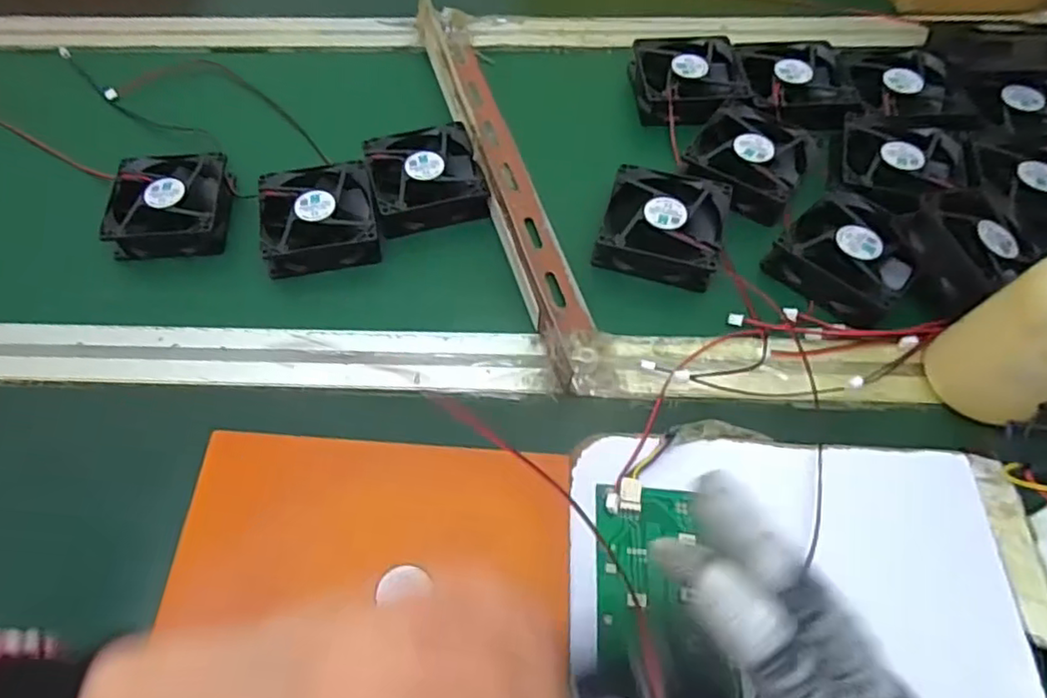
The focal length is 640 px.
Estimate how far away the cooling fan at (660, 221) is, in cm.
44.2
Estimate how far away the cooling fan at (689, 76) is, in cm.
52.1
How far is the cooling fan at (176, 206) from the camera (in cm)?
46.9
